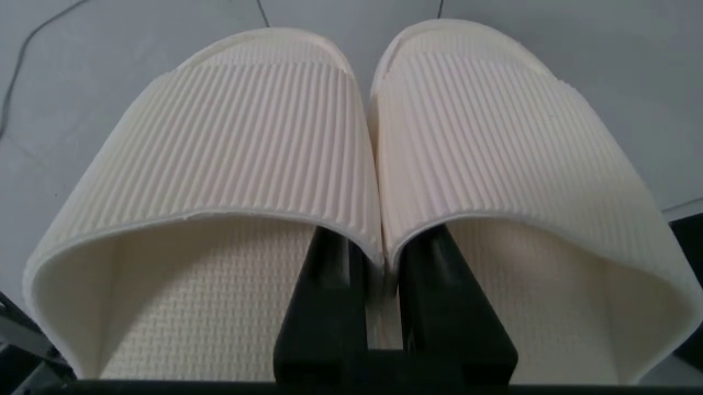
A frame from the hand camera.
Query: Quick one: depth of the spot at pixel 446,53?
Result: Approx. 14.9 centimeters
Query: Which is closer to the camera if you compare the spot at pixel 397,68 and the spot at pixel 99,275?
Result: The spot at pixel 99,275
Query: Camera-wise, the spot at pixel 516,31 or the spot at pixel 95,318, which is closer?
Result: The spot at pixel 95,318
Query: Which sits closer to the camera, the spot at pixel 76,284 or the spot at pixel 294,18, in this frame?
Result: The spot at pixel 76,284
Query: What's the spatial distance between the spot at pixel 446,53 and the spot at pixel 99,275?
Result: Approx. 15.4 centimeters
